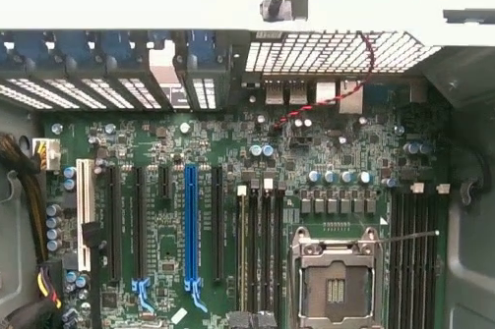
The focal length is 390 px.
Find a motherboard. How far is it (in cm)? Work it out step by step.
Position in the image: (305, 221)
Opposite edges: (50, 250), (444, 220)
Apparent size = √((444 - 50)² + (250 - 220)²) = 395 px
Actual size ≈ 31.7 cm
Distance from the camera = focal length · actual size / apparent size = 390 · 31.7 / 395 = 31.3 cm
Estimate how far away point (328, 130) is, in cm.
31.0
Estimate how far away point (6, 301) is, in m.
0.264
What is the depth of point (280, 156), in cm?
31.0
